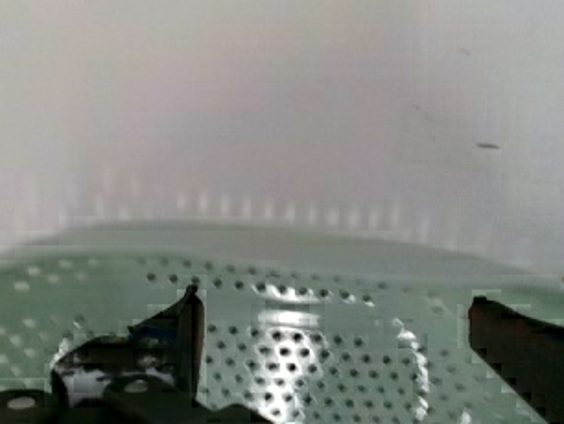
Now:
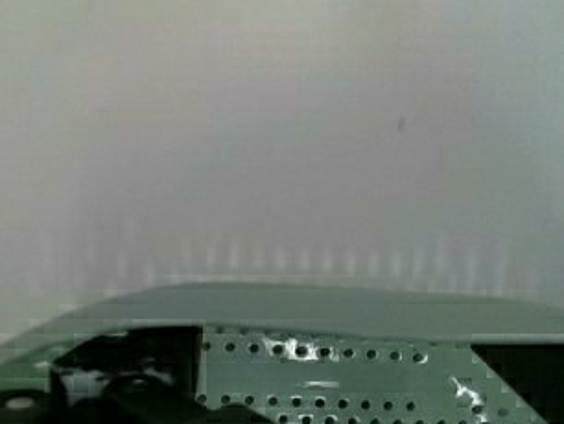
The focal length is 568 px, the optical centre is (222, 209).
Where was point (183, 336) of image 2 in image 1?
on the gripper
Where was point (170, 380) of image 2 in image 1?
on the gripper
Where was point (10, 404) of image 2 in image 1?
on the gripper
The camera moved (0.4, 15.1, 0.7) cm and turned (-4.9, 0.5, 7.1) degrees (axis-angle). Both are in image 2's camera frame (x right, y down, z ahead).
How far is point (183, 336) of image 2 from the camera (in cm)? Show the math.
In image 1: it moves with the camera, so can't triangulate
Estimated depth ≈ 12.8 cm
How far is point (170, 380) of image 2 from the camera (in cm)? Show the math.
In image 1: it moves with the camera, so can't triangulate
Estimated depth ≈ 10.9 cm
